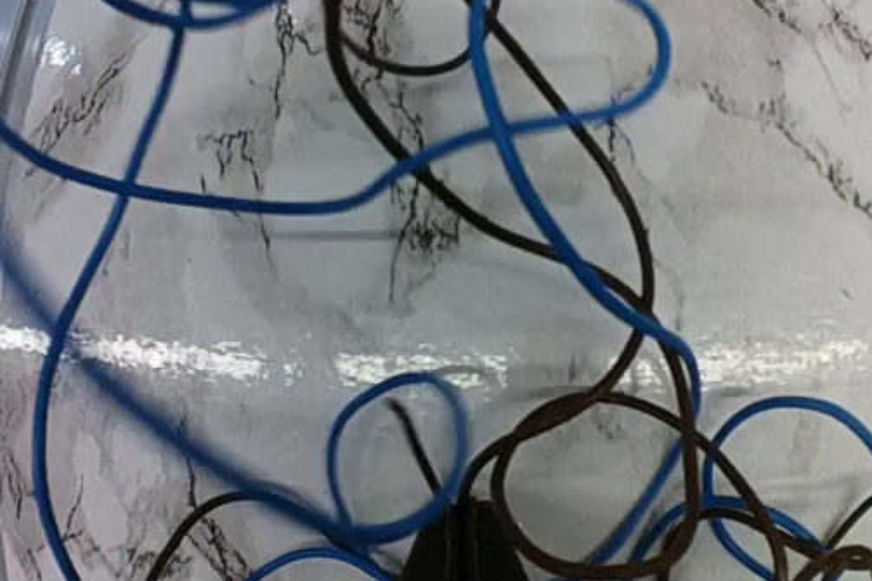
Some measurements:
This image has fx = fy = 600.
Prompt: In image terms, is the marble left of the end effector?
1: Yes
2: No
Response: 2

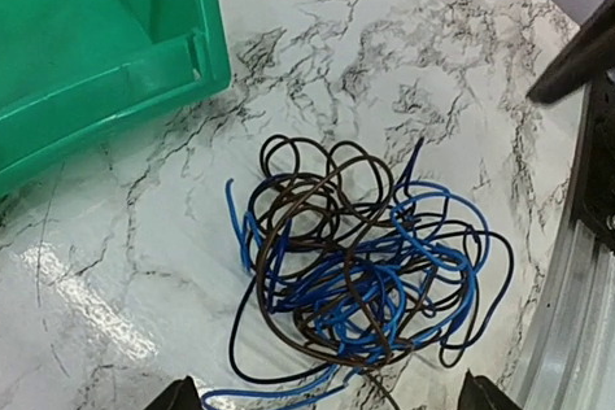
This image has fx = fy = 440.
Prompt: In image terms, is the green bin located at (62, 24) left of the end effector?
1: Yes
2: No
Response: 1

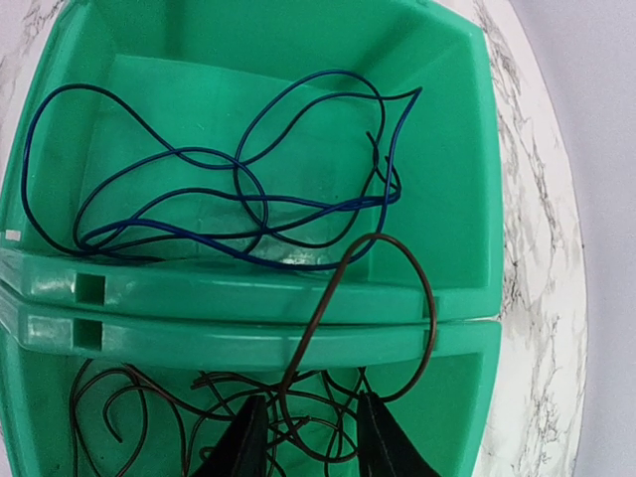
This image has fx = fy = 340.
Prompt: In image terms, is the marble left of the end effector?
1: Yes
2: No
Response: 2

